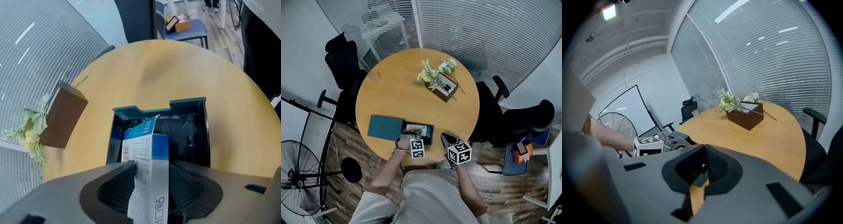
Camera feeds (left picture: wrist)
closest between the open box located at (149, 185) and the point at (134, 161): The open box located at (149, 185).
closest between the point at (71, 139) and the point at (79, 169): The point at (79, 169).
closest between the point at (118, 42) and the point at (177, 56): The point at (177, 56).
the point at (71, 163) range from camera: 23.7 cm.
the point at (71, 163) to the point at (134, 161) dist: 27.0 cm.
camera range to the point at (89, 154): 20.7 cm.
range the open box located at (149, 185) to the point at (71, 139): 31.3 cm.
